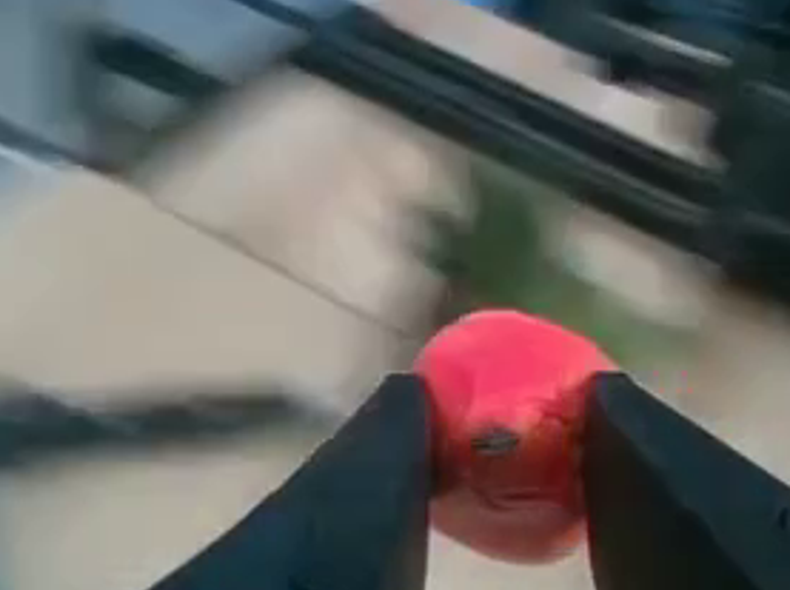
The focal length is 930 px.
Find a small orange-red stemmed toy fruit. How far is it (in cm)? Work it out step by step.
Position in the image: (503, 369)
Opposite edges: (481, 550), (522, 314)
Size in the image = √((522 − 481)² + (550 − 314)²) = 240 px
True size ≈ 2.7 cm
Distance = focal length × true size ÷ size in the image = 930 × 2.7 ÷ 240 = 10.5 cm
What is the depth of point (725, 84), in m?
0.358
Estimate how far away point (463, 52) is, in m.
0.706
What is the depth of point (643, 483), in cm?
8.0
